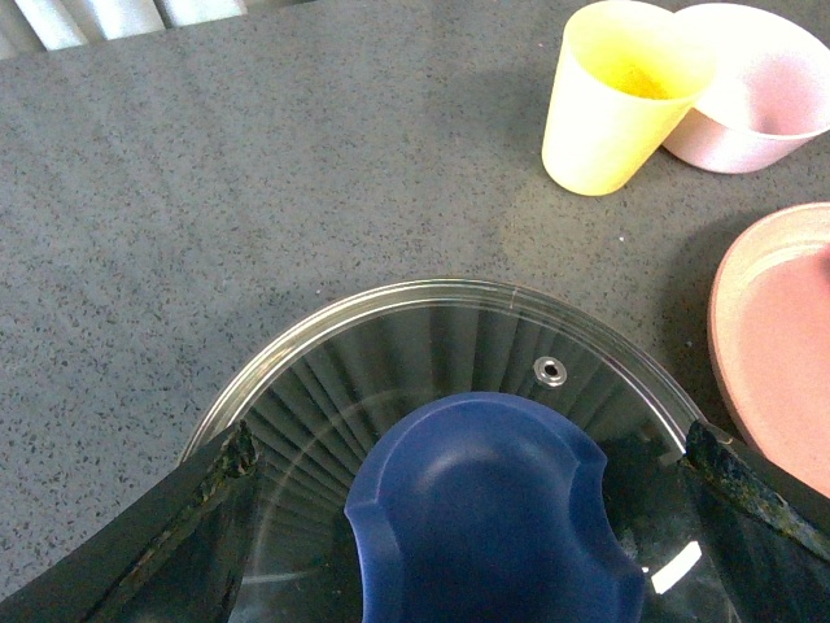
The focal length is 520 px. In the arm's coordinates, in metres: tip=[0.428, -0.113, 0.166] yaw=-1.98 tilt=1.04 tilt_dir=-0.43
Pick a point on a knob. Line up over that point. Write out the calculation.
Knob: at (493, 519)
Spot straight below the gripper: (455, 438)
Offset right in the picture ≈ 0.008 m
Offset up in the picture ≈ -0.015 m
Picture right, in the arm's axes = (cos(yaw), sin(yaw)) = (cos(-1.98), sin(-1.98)) = (-0.398, -0.917)
Picture up, in the arm's axes = (-sin(yaw), cos(yaw)) = (0.917, -0.398)
Move = offset right × picture right + offset up × picture up = 0.008 × (-0.398, -0.917) + (-0.015) × (0.917, -0.398) = (-0.017, -0.001) m
Goal = tip + move = (0.428, -0.113) + (-0.017, -0.001) = (0.411, -0.114) m
Distance to move = √((-0.017)² + (-0.001)²) = 0.017 m
Lined up before moving (within 0.02 m)? 0.017 < 0.02, so yes
